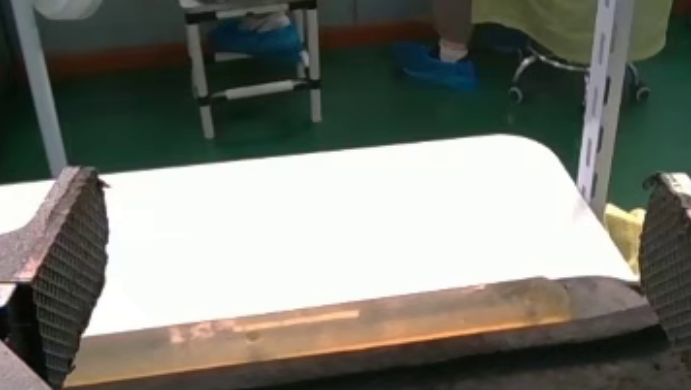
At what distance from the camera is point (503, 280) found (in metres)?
0.671

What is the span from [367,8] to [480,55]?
1.371 feet

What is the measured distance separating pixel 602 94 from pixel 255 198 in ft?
1.042

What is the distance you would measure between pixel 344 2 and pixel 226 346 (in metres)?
2.394

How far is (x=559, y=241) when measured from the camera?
71.6cm

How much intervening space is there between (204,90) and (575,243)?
172.7 centimetres

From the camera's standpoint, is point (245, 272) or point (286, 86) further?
point (286, 86)

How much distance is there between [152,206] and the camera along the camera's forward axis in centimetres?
76.5

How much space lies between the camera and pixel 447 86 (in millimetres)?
2632

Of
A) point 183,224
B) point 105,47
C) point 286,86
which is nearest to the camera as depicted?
point 183,224

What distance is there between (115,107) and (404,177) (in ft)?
6.332

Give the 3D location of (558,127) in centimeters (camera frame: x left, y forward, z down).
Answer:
(-60.6, 242.7, -19.7)

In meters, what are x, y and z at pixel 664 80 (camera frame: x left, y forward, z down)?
(-0.974, 2.584, -0.352)

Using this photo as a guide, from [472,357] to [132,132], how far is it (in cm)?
200.0

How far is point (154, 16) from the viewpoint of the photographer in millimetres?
2745

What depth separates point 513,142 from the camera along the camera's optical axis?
33.46 inches

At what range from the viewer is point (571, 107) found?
2.521 meters

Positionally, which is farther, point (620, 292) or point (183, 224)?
point (183, 224)

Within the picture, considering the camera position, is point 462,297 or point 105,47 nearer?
point 462,297

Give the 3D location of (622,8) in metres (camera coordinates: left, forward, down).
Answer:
(-0.219, 0.667, -0.148)

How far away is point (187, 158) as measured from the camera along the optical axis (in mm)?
2323

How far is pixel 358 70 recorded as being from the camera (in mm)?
2725

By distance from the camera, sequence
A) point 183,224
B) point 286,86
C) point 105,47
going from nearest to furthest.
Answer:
point 183,224 → point 286,86 → point 105,47
